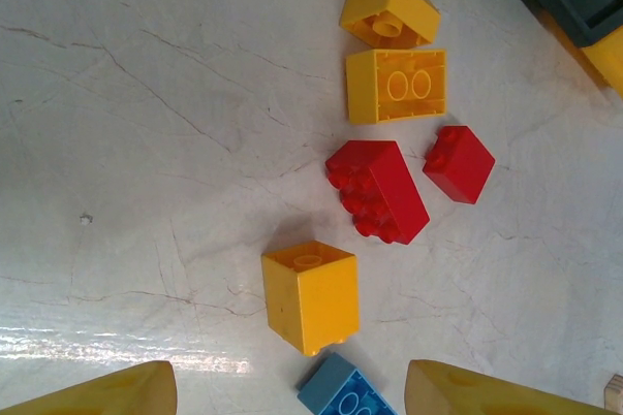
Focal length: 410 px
Seen from the camera, to align the gripper with the yellow brick @ column 387, row 13, should I move the gripper right or left?
Right
Moving your eyes upward from the bottom of the picture, which do you hit first: the blue lego @ column 339, row 395 or the red lego @ column 369, row 171?
The blue lego
